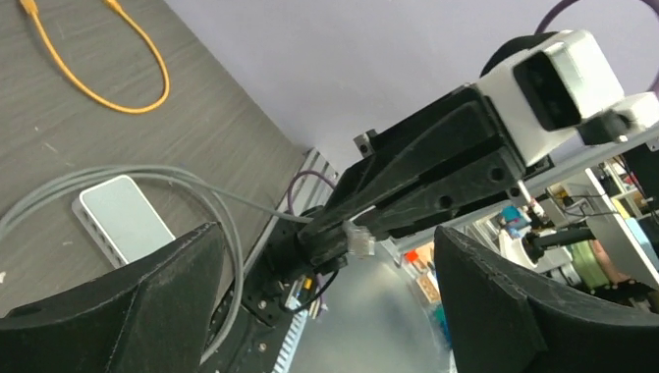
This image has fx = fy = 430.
**Question:** What's the depth of point [493, 192] in this frame in mm? Number only.
**Answer:** 233

**Question:** Can you tell if point [111, 221] is closer to the camera than point [576, 104]?
**Answer:** No

**Question:** distance from camera to point [530, 214] in mm? Number only.
**Answer:** 1346

**Question:** How much farther from the camera is point [192, 155] than point [94, 355] in mm? Number only.
**Answer:** 554

**Question:** Depth estimate for point [378, 23], please. Report lengths in mm. Number only.
**Answer:** 710

**Question:** In the actual world, point [94, 355] is how far from point [493, 192] in mm? Number only.
**Answer:** 209

**Question:** How far is point [576, 104] to point [378, 23] in mm? Number only.
**Answer:** 564

